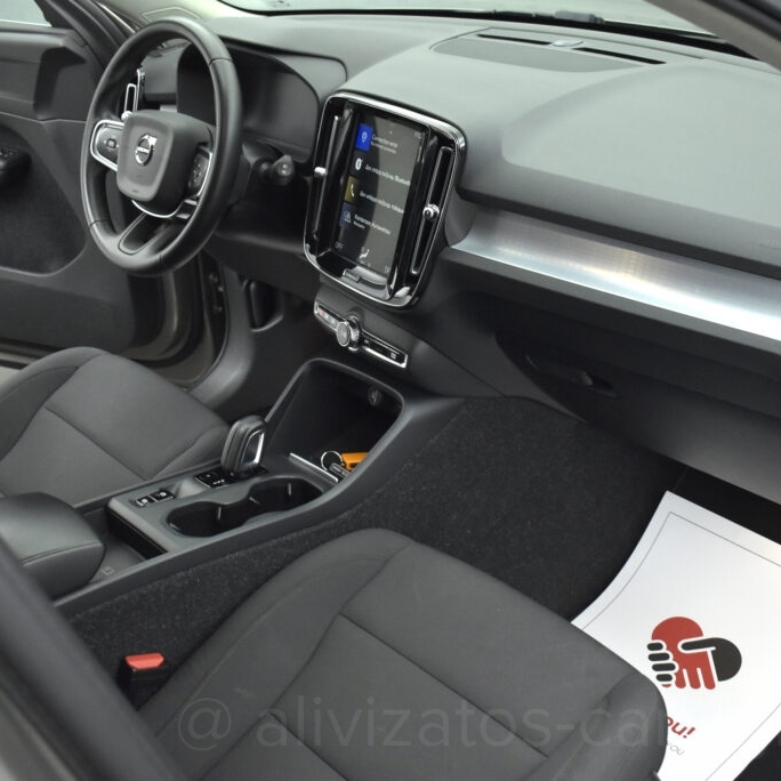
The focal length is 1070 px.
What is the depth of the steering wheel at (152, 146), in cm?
157.2
